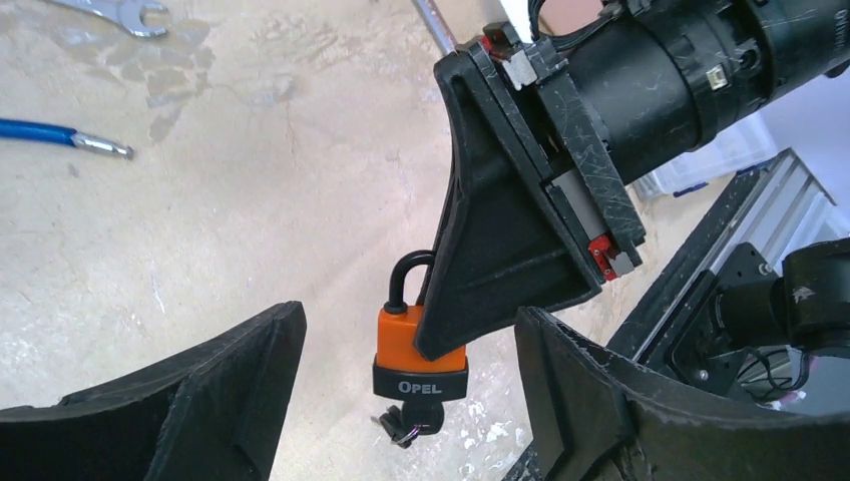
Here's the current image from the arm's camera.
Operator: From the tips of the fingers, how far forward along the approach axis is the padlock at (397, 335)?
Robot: 1.9 cm
